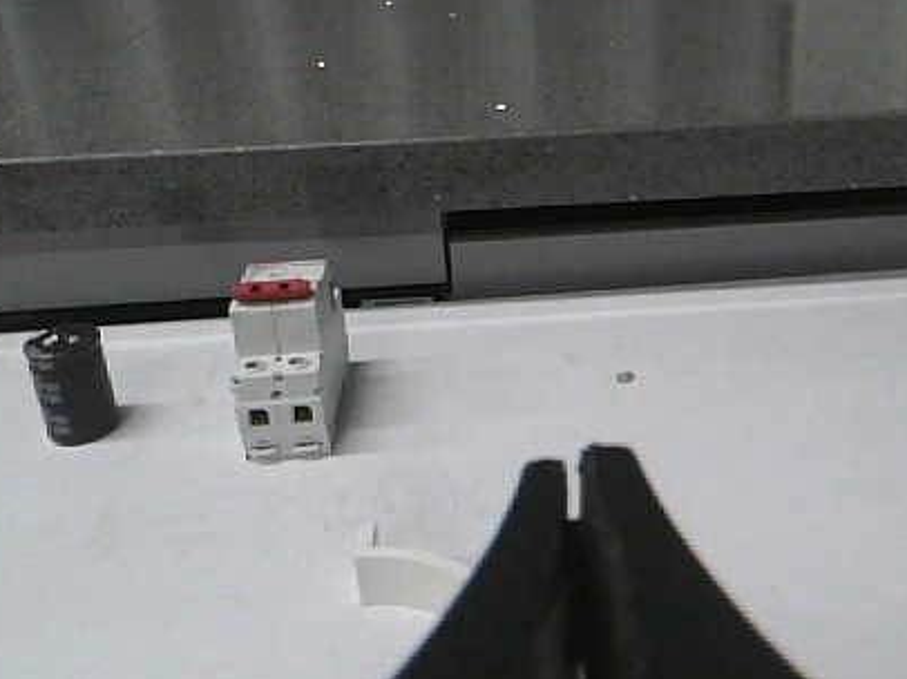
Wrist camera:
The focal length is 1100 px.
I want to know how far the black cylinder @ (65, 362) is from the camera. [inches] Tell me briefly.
From the viewpoint of this photo, the black cylinder @ (65, 362) is 18.5in away.
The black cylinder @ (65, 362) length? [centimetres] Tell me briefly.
A ruler laid along the black cylinder @ (65, 362) would read about 5.2cm.
